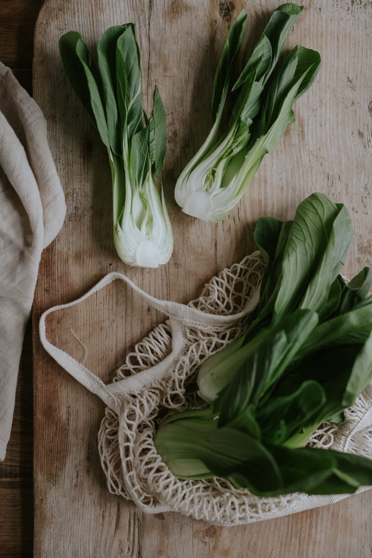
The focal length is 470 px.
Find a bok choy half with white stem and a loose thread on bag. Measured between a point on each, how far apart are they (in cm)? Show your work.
Bok choy half with white stem: pixel (124, 139), depth ≈ 43.9 cm
Loose thread on bag: pixel (82, 345), depth ≈ 47.0 cm
Gap across the image ≈ 20.0 cm
Depth gap = 47.0 - 43.9 = 3.1 cm
Straight-line distance = sqrt(gap across the image^2 + depth gap^2) = sqrt(20.0^2 + 3.1^2) = 20.2 cm
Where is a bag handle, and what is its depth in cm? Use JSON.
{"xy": [151, 372], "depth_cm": 45.3}
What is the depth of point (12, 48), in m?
0.511
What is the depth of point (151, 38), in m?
0.480
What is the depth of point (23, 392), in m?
0.508
